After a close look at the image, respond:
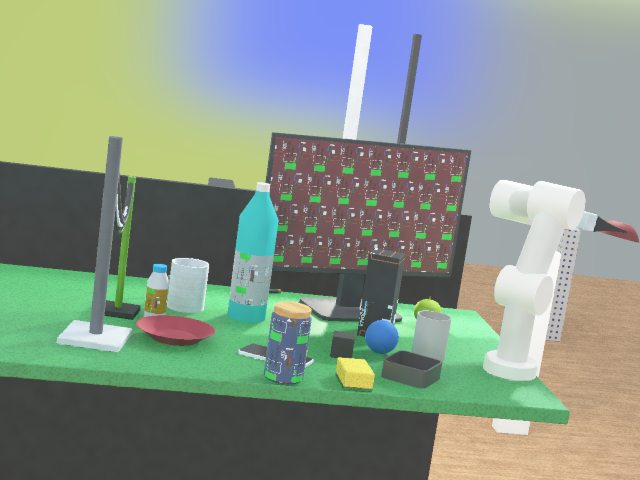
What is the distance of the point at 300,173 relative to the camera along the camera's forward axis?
272.0cm

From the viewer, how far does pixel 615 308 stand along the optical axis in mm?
6778

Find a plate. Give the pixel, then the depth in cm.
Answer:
(175,329), 250.2 cm

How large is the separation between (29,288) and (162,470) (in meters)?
0.812

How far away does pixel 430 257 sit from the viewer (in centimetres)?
291.0

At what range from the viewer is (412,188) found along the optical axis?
9.329 ft

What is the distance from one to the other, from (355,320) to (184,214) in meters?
0.604

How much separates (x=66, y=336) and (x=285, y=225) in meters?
0.634

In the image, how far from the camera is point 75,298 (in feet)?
8.677

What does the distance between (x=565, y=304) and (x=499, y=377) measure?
344.8 cm

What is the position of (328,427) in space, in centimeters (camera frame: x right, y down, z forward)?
(2.4, 52.5, 328.5)

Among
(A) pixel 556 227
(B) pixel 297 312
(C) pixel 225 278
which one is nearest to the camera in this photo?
(B) pixel 297 312

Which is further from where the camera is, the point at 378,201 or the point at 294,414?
the point at 294,414

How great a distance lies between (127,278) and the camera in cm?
287.9

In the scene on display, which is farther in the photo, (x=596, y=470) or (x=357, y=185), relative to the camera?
(x=596, y=470)

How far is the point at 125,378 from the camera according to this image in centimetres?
221.0

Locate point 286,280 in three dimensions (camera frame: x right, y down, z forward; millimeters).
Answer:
(-91, 110, 3175)

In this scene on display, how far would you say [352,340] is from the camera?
246.5 cm

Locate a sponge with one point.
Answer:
(354, 374)
